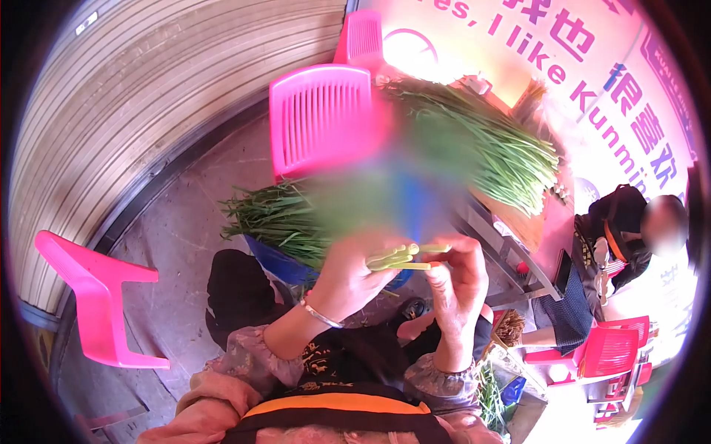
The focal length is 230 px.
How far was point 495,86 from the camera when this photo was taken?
0.816 m

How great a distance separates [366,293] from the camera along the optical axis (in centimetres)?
22.2

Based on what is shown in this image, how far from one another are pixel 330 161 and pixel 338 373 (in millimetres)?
540

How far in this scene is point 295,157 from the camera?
2.046 feet

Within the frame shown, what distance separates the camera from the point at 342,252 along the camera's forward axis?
22.4 cm

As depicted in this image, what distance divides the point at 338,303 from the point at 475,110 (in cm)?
58.1

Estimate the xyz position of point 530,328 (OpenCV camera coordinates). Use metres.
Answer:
(0.935, 0.584, 0.846)

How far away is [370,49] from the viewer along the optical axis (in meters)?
0.996

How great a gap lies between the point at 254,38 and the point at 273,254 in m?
0.947

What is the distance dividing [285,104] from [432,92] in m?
0.425

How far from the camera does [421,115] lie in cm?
52.8

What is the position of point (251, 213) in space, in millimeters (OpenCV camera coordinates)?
(-268, -15, 542)

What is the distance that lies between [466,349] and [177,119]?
120.8 cm

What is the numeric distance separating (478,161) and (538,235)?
10.98 inches

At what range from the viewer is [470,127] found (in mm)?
472

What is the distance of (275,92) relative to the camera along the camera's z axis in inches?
16.98

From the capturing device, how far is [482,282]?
0.194m

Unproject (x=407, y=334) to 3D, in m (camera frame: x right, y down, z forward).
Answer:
(0.171, 0.377, 0.669)
